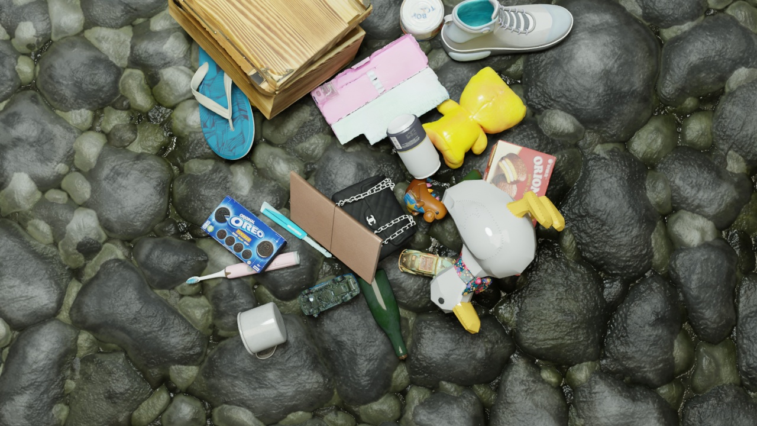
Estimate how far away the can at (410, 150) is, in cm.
101.1
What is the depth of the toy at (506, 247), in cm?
94.4
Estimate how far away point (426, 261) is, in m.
1.02
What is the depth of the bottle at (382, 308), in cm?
103.6
